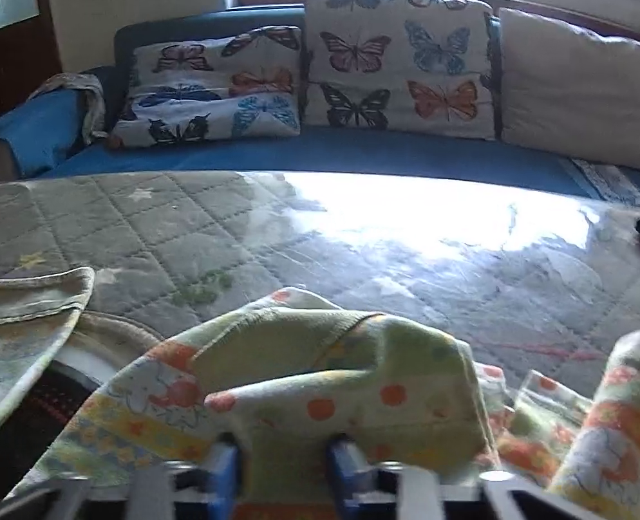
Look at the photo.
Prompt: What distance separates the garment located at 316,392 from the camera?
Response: 0.13 meters

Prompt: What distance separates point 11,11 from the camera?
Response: 1.88 meters

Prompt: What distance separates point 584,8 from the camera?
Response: 1.87 meters

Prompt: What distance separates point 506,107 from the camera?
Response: 1.42 meters

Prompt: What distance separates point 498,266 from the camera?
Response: 0.27 meters

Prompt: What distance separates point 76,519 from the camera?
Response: 0.06 meters

